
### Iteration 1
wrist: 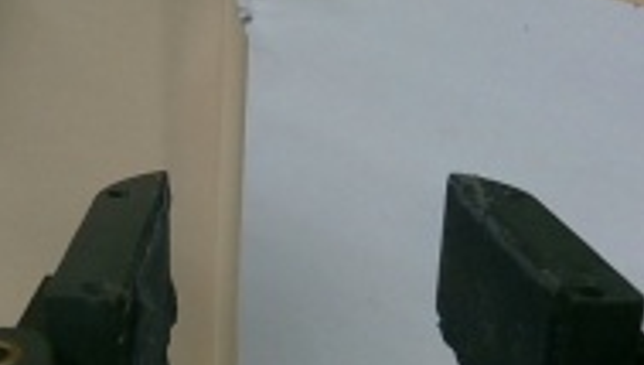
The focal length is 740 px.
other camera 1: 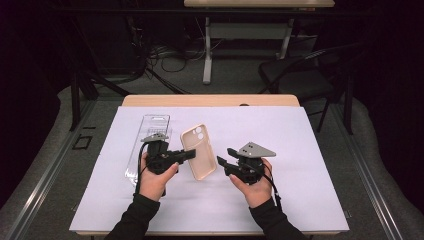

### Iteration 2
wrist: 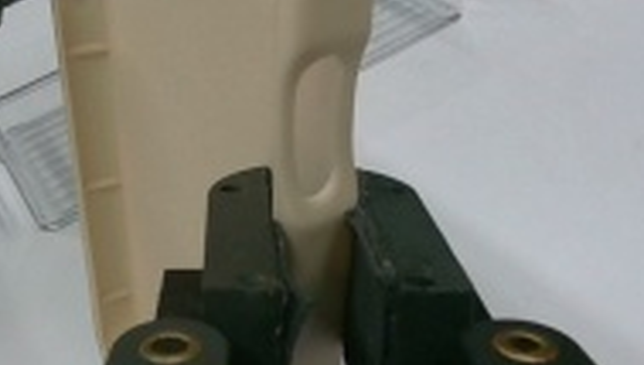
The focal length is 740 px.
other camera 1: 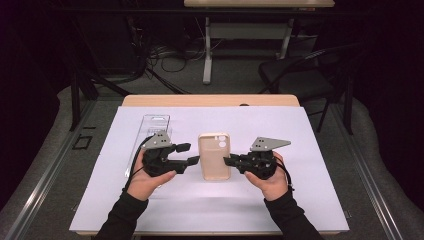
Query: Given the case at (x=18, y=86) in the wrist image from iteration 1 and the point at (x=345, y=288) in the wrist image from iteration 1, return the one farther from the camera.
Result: Probably the point at (x=345, y=288) in the wrist image from iteration 1.
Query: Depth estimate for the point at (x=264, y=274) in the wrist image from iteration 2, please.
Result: I'd say 2.8 inches.
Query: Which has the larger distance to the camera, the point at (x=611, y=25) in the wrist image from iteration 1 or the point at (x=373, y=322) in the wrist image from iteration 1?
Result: The farther one is the point at (x=611, y=25) in the wrist image from iteration 1.
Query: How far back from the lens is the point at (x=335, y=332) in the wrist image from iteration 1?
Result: Roughly 9.4 inches from the viewpoint.
